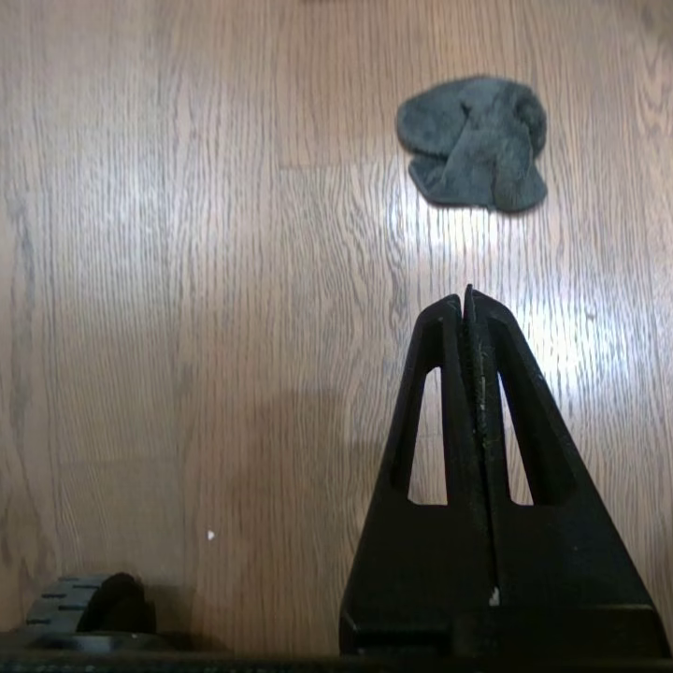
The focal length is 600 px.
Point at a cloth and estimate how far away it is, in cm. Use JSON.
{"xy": [474, 143], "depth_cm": 57.3}
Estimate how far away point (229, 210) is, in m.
0.638
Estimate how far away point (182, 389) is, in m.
0.625
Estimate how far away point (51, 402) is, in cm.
62.9
